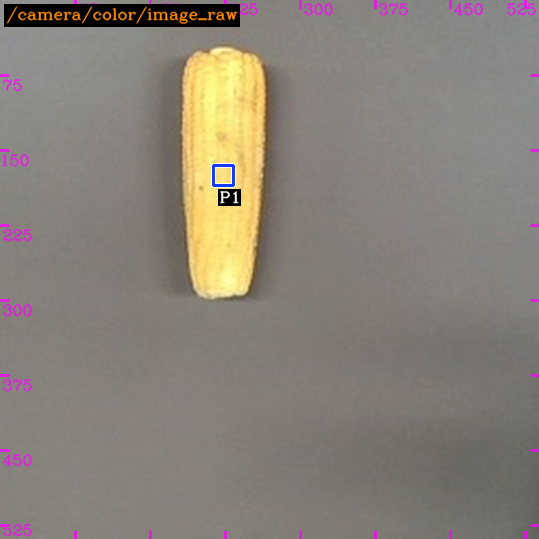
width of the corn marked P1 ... 5.0 cm
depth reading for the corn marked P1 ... 50.2 cm
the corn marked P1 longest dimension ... 15.4 cm
